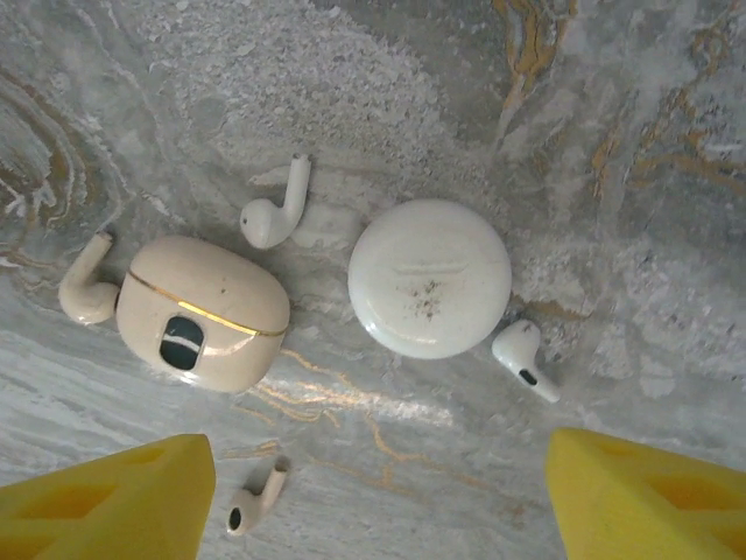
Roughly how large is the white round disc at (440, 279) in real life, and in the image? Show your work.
Real size ~ 4.8 cm
Opposite edges: (349, 279), (511, 279)
Apparent size = 511 - 349 = 162 px
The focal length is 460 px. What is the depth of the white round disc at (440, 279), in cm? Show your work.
Distance = focal length * real size / apparent size = 460 * 4.8 / 162 = 13.6 cm
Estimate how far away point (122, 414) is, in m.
0.178
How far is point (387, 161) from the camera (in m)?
0.144
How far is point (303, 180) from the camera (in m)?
0.144
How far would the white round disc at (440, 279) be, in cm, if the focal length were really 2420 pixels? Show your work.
Distance = focal length * real size / apparent size = 2420 * 4.8 / 162 = 71.7 cm
